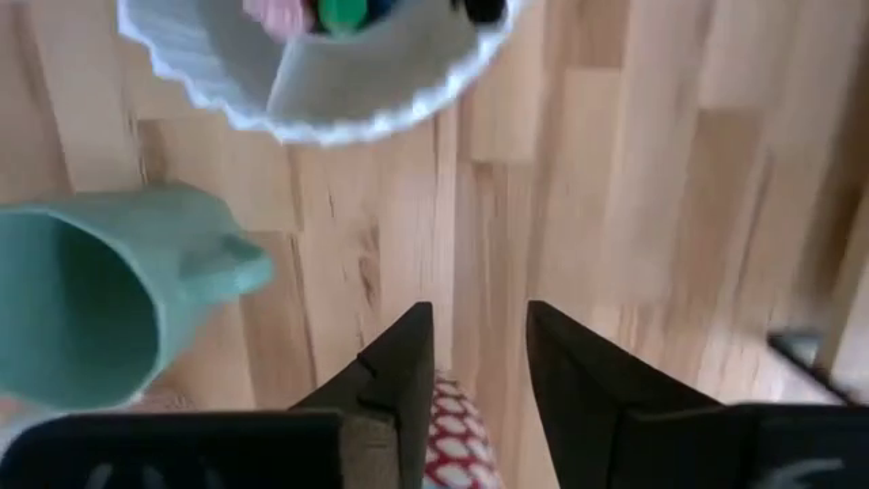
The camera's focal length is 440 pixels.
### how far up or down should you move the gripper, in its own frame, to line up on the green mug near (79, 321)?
You need 5.4 centimeters down.

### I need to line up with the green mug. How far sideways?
About 19.1 centimeters left, I think.

